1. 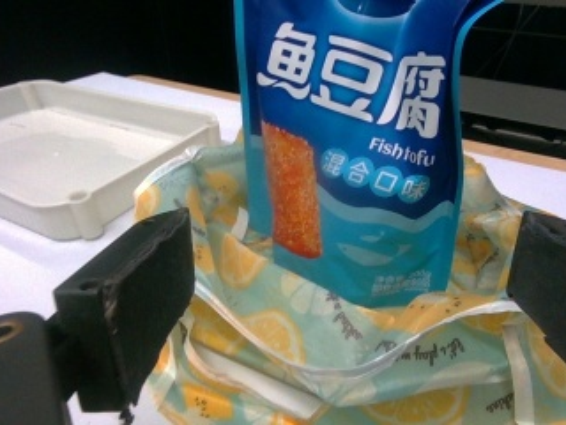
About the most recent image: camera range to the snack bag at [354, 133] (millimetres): 195
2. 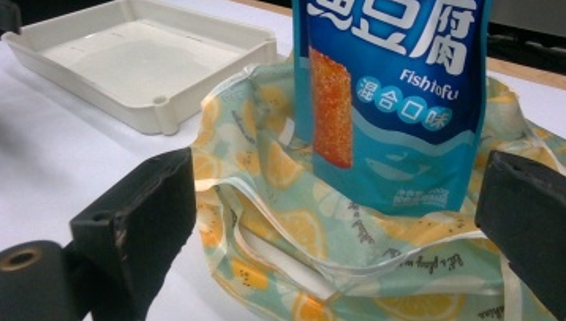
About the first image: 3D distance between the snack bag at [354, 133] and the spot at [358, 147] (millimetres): 8
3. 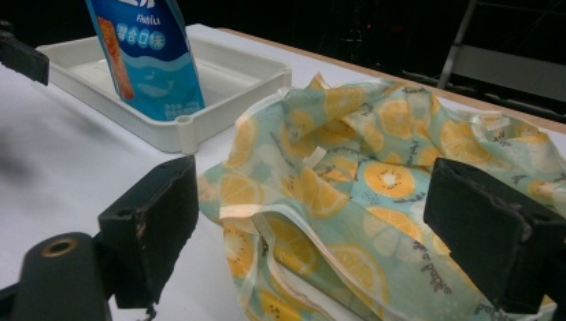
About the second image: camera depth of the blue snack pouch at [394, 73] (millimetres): 191
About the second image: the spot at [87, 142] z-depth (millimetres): 343
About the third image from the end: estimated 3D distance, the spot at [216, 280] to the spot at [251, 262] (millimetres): 23
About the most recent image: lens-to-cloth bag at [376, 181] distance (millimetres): 265
